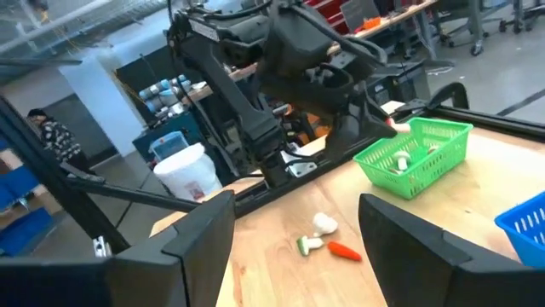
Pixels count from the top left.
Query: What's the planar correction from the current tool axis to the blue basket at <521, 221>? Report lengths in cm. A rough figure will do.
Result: Move the gripper 23cm to the right and 10cm down.
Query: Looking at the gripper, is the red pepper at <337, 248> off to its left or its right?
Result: Should be right.
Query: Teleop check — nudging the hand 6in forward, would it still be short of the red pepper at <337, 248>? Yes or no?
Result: Yes.
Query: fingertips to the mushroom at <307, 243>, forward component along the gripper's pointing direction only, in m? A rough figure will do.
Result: About 0.24m along the axis.
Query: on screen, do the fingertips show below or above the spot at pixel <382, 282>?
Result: In the picture, the fingertips are above the spot at pixel <382, 282>.
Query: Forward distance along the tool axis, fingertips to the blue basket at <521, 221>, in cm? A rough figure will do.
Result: 13cm more.
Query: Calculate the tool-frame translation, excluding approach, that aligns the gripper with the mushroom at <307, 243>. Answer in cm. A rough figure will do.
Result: The in-plane displacement from the gripper axis to the mushroom at <307, 243> amounts to 4cm to the right and 21cm down.
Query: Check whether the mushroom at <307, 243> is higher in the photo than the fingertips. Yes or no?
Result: No.
